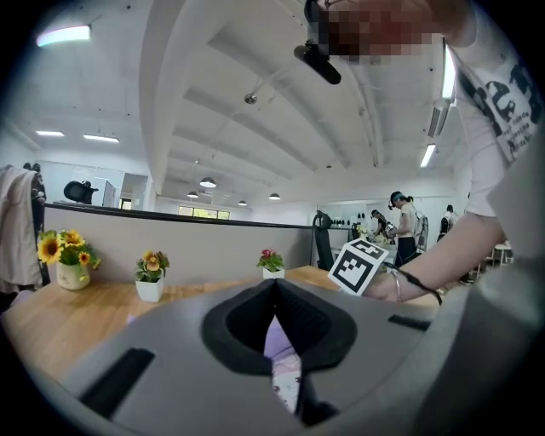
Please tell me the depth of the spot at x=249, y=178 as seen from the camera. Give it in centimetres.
Approx. 609.6cm.
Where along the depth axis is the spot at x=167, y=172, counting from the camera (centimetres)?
Approx. 458.8cm.
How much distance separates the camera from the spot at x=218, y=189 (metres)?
Approx. 6.023m.
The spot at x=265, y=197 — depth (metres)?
Approx. 6.771m.
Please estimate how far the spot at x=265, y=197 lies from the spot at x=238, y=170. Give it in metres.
Approx. 1.970m.
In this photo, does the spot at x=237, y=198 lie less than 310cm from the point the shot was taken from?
Nope.
